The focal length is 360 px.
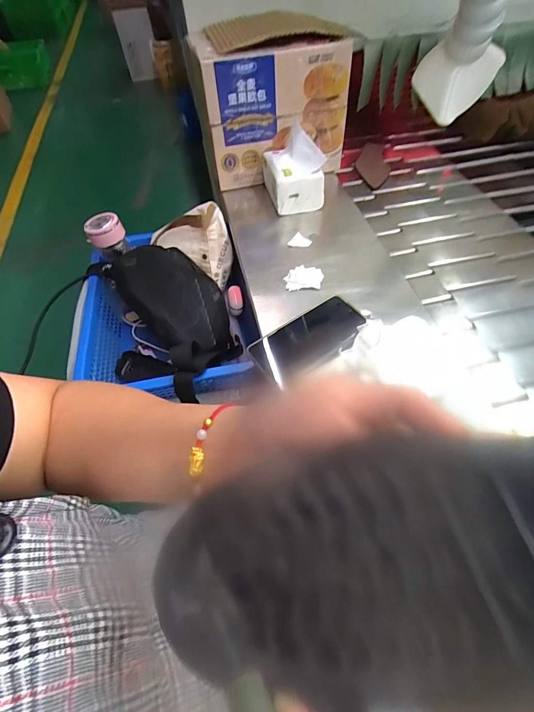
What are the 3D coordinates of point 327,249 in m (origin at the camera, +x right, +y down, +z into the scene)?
(0.105, -0.185, 0.619)

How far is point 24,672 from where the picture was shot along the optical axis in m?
0.133

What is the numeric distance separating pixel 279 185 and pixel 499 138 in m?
0.679

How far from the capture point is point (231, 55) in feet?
1.929

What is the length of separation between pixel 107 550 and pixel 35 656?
0.069 m

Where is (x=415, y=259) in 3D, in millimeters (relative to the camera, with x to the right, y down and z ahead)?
(274, -177, 656)

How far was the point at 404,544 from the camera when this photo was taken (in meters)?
0.151

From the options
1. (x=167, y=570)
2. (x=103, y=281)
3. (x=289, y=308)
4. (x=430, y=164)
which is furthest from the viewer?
(x=430, y=164)

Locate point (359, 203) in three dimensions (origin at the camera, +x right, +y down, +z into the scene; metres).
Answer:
(0.200, -0.333, 0.774)

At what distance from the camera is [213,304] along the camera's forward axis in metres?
0.642

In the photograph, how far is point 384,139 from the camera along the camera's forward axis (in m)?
0.964

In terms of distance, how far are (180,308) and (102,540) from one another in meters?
0.450

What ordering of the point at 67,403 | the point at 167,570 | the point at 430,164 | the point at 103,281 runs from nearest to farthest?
1. the point at 167,570
2. the point at 67,403
3. the point at 103,281
4. the point at 430,164

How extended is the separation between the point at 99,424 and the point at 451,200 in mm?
850

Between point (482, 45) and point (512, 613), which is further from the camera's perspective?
point (482, 45)

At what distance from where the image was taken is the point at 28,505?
0.177 m

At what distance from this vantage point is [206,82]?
0.605 metres

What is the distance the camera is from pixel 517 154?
886 millimetres

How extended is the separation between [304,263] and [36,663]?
552 mm

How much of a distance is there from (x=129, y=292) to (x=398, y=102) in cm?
84.1

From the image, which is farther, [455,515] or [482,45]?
[482,45]

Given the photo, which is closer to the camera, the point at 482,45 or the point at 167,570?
the point at 167,570

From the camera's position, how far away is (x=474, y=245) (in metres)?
0.688
